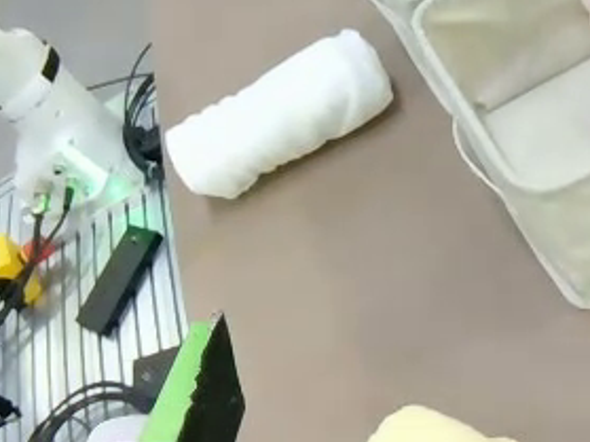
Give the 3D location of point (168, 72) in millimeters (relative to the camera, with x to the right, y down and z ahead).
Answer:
(-161, -180, 934)

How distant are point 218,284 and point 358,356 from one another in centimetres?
16.9

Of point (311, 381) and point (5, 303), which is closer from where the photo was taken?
point (311, 381)

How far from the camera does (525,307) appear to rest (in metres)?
0.531

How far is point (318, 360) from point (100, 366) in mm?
421

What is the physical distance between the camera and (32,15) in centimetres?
362.4

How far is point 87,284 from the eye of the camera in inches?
39.96

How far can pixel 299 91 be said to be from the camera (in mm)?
671

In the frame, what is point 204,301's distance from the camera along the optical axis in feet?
2.269

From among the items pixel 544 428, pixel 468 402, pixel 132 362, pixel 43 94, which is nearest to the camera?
pixel 544 428

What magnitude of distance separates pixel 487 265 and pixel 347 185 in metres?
0.167

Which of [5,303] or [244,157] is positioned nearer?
[244,157]

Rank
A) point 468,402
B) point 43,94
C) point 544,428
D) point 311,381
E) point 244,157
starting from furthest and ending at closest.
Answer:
point 43,94
point 244,157
point 311,381
point 468,402
point 544,428

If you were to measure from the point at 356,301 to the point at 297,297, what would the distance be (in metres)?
0.057

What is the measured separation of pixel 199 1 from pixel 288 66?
0.364 metres

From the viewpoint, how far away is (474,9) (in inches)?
22.09

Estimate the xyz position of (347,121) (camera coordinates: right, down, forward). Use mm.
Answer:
(47, -88, 680)

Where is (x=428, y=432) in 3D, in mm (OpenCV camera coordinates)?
(75, 127, 440)

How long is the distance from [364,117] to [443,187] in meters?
0.108

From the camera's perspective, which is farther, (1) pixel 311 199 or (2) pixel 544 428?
(1) pixel 311 199

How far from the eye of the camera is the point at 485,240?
1.896 ft

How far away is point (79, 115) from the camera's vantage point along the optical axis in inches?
41.13

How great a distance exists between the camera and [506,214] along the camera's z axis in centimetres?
58.1
